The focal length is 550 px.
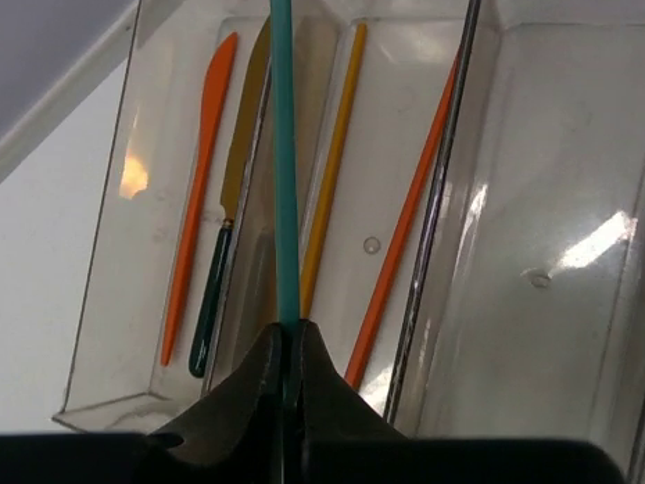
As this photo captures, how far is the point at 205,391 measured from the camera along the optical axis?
257mm

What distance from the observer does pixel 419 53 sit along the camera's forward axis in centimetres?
27.0

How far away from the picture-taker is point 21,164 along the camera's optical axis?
37.8cm

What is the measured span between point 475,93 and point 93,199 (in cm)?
23.8

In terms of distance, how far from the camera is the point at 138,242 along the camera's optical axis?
0.974 feet

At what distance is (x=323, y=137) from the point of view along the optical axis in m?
0.28

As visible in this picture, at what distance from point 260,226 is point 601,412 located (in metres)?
0.17

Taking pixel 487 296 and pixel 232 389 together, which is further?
pixel 487 296

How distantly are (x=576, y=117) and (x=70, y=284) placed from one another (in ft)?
0.99

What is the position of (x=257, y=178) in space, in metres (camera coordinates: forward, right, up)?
(0.241, -0.028, 0.028)

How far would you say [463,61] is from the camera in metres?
0.20

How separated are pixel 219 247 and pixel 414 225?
104mm

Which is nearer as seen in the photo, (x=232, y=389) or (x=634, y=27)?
(x=232, y=389)

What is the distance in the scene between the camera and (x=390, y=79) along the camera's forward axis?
27.5cm

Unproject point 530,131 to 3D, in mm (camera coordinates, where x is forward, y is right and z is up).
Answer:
(246, 92, 49)

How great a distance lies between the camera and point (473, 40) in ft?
0.66

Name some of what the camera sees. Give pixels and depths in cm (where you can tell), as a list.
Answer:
- yellow-and-black knife (225,233)
- orange knife (196,207): 30.7 cm
